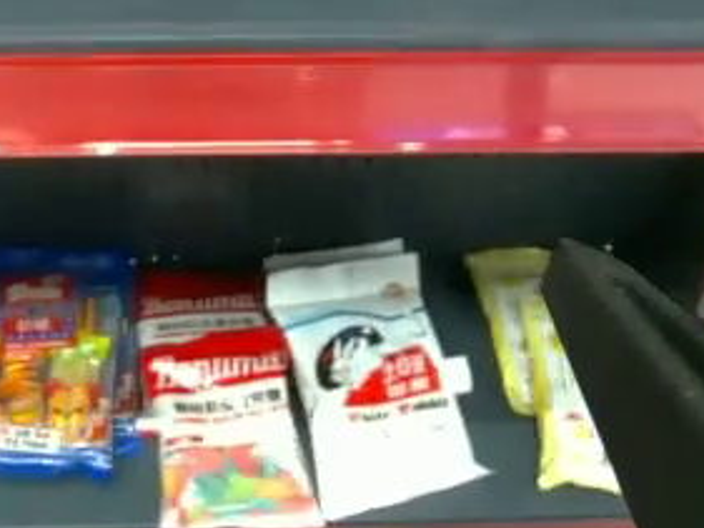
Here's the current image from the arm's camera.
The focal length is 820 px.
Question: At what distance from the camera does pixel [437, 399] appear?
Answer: Roughly 68.8 cm

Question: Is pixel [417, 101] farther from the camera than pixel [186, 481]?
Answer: No

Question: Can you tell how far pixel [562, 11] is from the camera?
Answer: Roughly 36.8 cm

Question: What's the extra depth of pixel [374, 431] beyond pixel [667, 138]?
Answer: Roughly 29.0 cm

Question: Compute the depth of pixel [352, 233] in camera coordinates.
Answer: Roughly 80.7 cm

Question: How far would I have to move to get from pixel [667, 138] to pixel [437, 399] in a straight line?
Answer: Roughly 36.0 cm

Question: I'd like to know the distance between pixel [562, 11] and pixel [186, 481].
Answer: Roughly 42.1 cm

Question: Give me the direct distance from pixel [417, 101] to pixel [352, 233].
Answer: Roughly 46.7 cm

